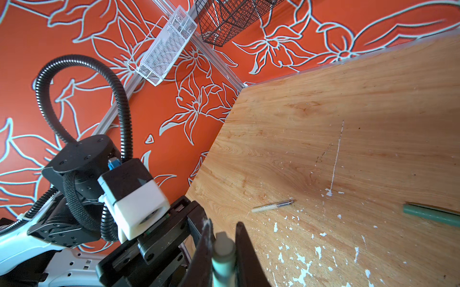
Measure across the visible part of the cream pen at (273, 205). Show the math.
Real size ≈ 12.1 cm
Edges: (251, 211), (295, 200)
Size in the image = √((295 − 251)² + (211 − 200)²) = 45 px
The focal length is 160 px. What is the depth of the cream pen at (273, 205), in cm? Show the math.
Depth = focal length × real size ÷ size in the image = 160 × 12.1 ÷ 45 = 43.0 cm
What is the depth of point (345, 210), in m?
0.30
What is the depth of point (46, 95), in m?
0.14
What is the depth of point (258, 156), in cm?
53.9
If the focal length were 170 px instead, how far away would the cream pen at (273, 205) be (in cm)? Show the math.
Depth = focal length × real size ÷ size in the image = 170 × 12.1 ÷ 45 = 45.7 cm
